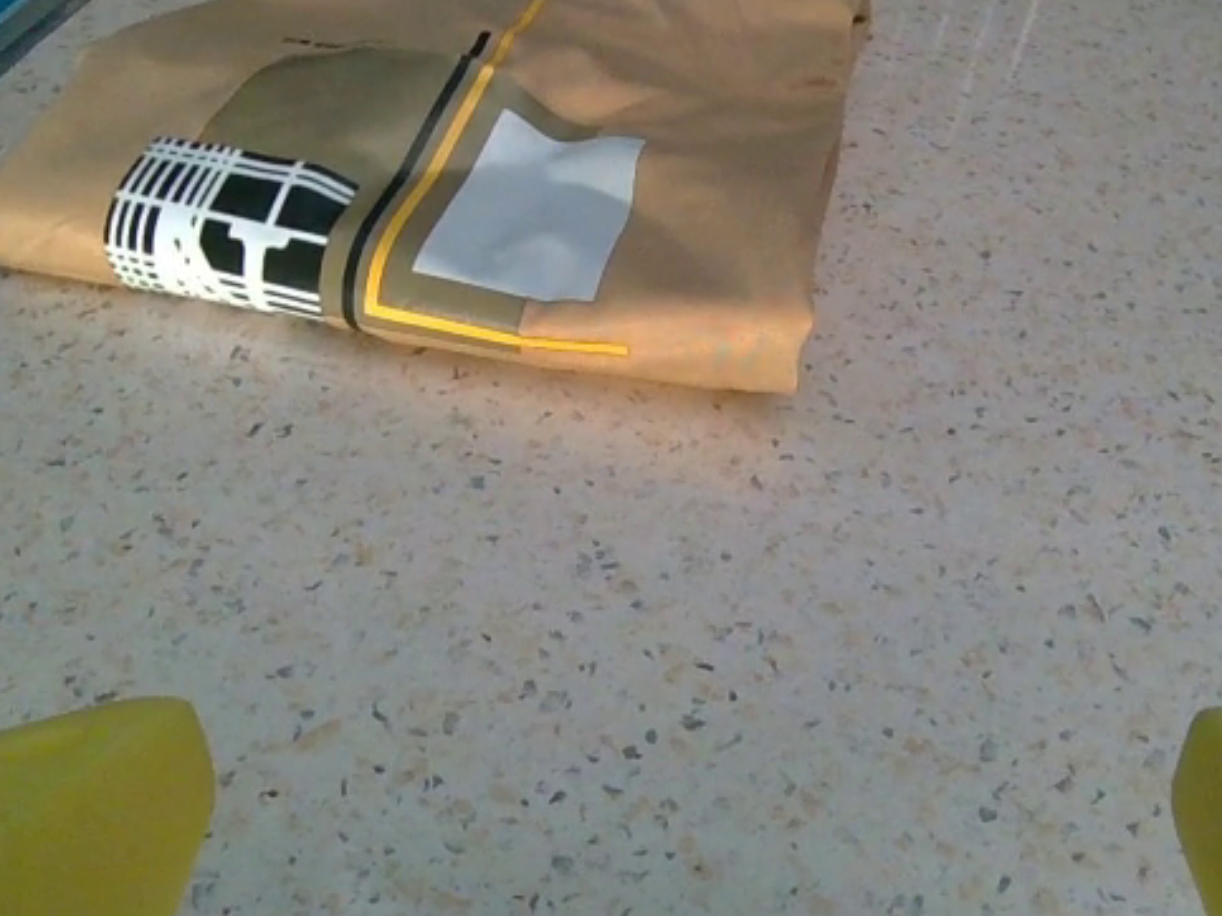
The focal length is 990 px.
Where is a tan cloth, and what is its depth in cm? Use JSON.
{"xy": [537, 142], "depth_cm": 25.2}
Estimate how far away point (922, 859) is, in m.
0.163
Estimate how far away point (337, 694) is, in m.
0.177
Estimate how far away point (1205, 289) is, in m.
0.273
